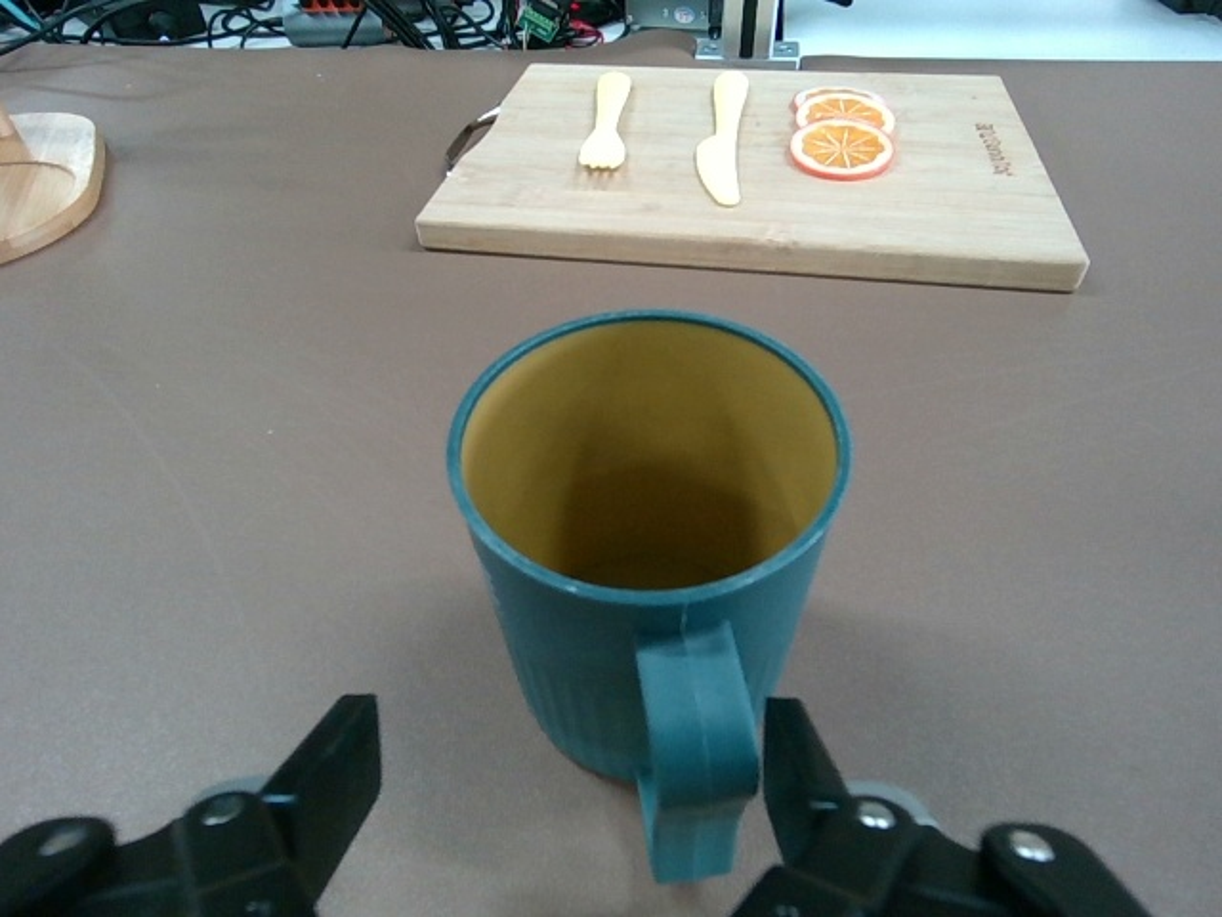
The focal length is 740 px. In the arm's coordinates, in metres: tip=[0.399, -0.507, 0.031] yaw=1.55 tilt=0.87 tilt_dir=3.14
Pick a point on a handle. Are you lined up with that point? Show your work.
Handle: at (692, 757)
Where the gripper would land if it went straight down: (570, 746)
Gap right in the image ≈ 0.023 m
Gap up in the image ≈ -0.021 m
Image right, in the arm's axes = (cos(yaw), sin(yaw)) = (cos(1.55), sin(1.55)) = (0.021, 1.000)
Image up, in the arm's axes = (-sin(yaw), cos(yaw)) = (-1.000, 0.021)
Move = gap right × image right + gap up × image up = 0.023 × (0.021, 1.000) + (-0.021) × (-1.000, 0.021) = (0.021, 0.023) m
New position = tip + move = (0.399, -0.507) + (0.021, 0.023) = (0.420, -0.484) m
Distance to move = √(0.021² + 0.023²) = 0.031 m
Lined up (within 0.02 m)? 0.031 ≥ 0.02, so no
